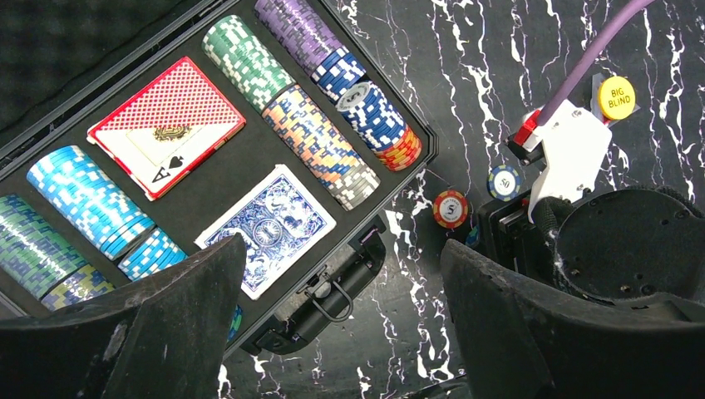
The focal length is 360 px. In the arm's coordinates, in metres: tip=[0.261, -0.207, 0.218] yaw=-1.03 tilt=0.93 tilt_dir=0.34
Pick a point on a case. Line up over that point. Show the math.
Case: pixel (249, 166)
Spot straight below the gripper: (298, 229)
Gap right in the picture ≈ -0.037 m
Gap up in the picture ≈ 0.049 m
Picture right, in the arm's axes = (cos(yaw), sin(yaw)) = (cos(-1.03), sin(-1.03)) = (0.515, -0.857)
Picture up, in the arm's axes = (-sin(yaw), cos(yaw)) = (0.857, 0.515)
Move = gap right · picture right + gap up · picture up = -0.037 · (0.515, -0.857) + 0.049 · (0.857, 0.515) = (0.023, 0.057) m
New position = tip + move = (0.261, -0.207) + (0.023, 0.057) = (0.284, -0.150) m
Length of the move = √(0.023² + 0.057²) = 0.061 m
Lined up to begin with (within 0.02 m)? 0.061 ≥ 0.02, so no
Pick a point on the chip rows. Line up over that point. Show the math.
Chip rows: pixel (316, 141)
Spot straight below the gripper: (298, 229)
Gap right in the picture ≈ 0.013 m
Gap up in the picture ≈ 0.068 m
Picture right, in the arm's axes = (cos(yaw), sin(yaw)) = (cos(-1.03), sin(-1.03)) = (0.515, -0.857)
Picture up, in the arm's axes = (-sin(yaw), cos(yaw)) = (0.857, 0.515)
Move = gap right · picture right + gap up · picture up = 0.013 · (0.515, -0.857) + 0.068 · (0.857, 0.515) = (0.065, 0.024) m
New position = tip + move = (0.261, -0.207) + (0.065, 0.024) = (0.326, -0.183) m
Length of the move = √(0.065² + 0.024²) = 0.069 m
Lined up to begin with (within 0.02 m)? 0.069 ≥ 0.02, so no
